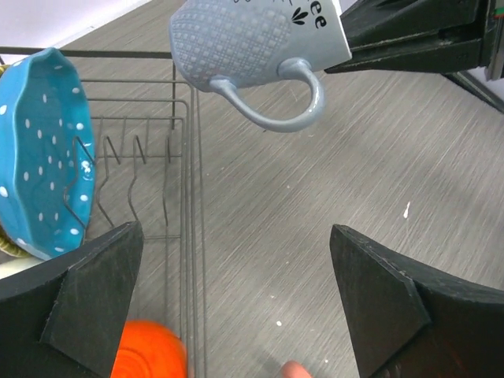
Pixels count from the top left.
Give the depth of the orange bowl at (152, 350) relative to the camera.
about 284 mm
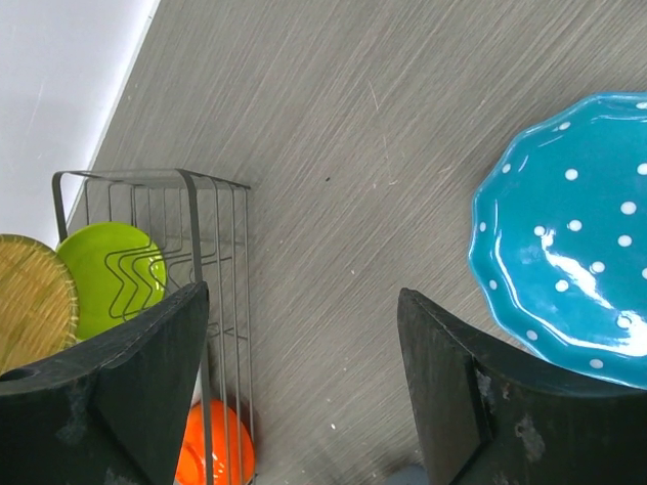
Give the depth of the orange bowl at (192, 455) relative to the camera.
about 492 mm
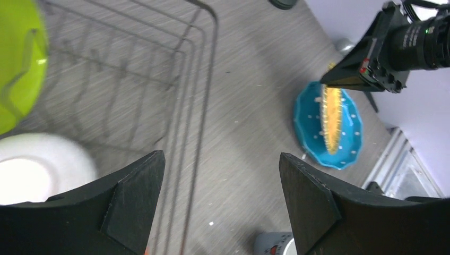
Give the depth of the lime-green plate at (24, 40) relative to the camera.
about 235 mm
